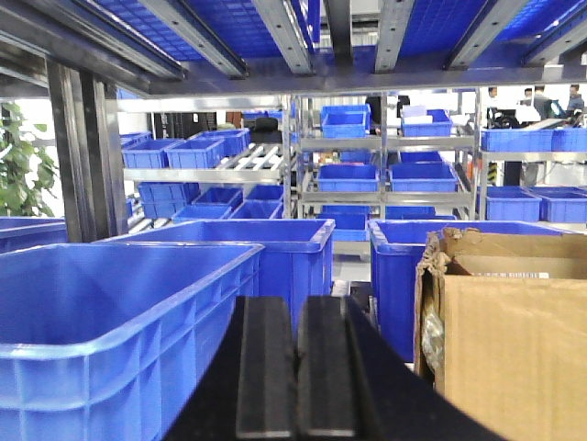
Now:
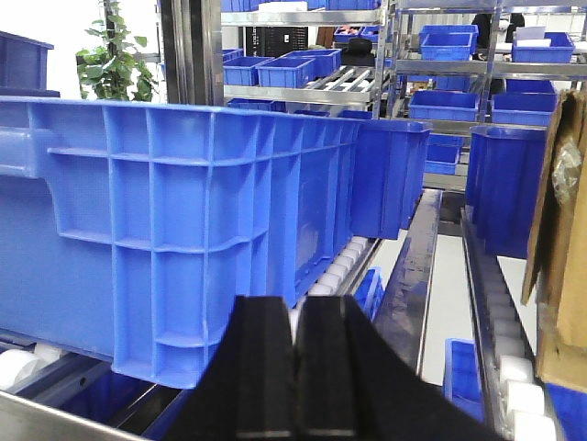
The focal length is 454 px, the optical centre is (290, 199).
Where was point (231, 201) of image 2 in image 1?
[117, 421]
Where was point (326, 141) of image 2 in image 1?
[225, 288]
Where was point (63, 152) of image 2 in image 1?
out of view
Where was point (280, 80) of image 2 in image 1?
[190, 161]
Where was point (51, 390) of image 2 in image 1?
out of view
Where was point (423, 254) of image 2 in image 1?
hidden
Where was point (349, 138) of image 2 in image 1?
[250, 269]
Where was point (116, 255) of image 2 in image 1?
out of view
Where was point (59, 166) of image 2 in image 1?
out of view
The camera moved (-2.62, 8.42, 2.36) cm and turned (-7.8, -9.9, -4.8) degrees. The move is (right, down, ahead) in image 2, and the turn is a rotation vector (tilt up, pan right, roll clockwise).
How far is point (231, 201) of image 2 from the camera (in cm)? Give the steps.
Same point in image 1: (117, 421)
Lens distortion: small
Without the rotation = (117, 421) rotated by (7.8, 9.9, 4.8) degrees = (195, 330)
Parallax in y = 330 - 201 = 129 px
Pixels from centre = 330 - 199 = 131 px
Depth = (focal length * move down - pixels from centre * move ahead) / parallax = (454 * 8.42 - 131 * 2.36) / 129 = (3822.68 - 309.16) / 129 = 3513.52 / 129 = 27.2 cm
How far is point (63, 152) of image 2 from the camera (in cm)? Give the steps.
Same point in image 1: out of view, so can't triangulate
Depth by eye ≈ 26.7 cm
